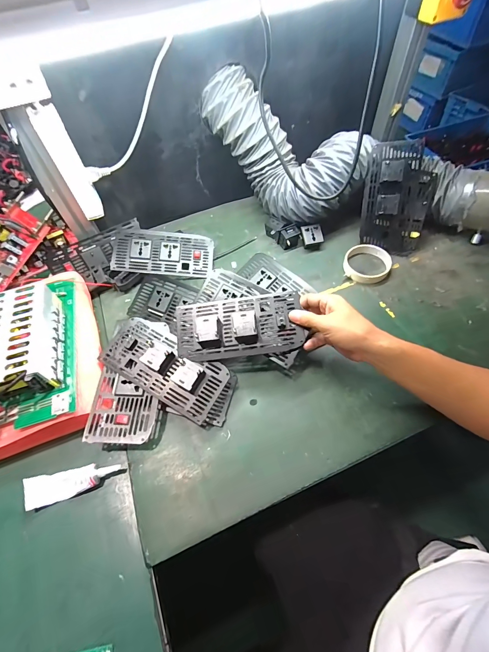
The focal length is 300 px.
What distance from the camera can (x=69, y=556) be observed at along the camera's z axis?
1.211 ft

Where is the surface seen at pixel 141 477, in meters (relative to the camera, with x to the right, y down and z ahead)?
(-0.140, 0.207, 0.412)

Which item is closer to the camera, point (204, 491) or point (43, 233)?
point (204, 491)

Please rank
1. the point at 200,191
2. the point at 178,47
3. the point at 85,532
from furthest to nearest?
the point at 200,191 > the point at 178,47 > the point at 85,532

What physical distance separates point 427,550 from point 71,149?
33.90 inches

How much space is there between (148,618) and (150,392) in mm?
252

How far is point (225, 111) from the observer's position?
1.761 feet

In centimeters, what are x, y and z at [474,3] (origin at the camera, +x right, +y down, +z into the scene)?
(115.5, -162.1, 151.6)

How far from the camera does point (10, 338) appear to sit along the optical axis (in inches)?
16.37

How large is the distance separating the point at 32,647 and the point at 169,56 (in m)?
0.80

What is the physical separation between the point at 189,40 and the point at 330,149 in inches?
11.06

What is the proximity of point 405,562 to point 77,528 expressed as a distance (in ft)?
1.46

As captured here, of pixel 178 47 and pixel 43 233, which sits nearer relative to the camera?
pixel 178 47

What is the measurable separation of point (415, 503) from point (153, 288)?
1.21 meters

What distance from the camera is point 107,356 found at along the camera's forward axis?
46.3 cm

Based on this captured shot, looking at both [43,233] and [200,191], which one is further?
[200,191]

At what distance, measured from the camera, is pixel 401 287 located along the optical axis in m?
0.55

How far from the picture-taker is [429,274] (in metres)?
0.56

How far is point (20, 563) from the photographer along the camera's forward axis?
1.211 ft

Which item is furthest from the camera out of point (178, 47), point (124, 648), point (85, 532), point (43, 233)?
point (43, 233)

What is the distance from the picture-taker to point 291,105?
0.61 metres

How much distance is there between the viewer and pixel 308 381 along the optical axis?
46.7 cm

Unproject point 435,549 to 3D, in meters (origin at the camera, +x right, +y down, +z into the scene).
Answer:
(0.297, 0.349, 0.471)
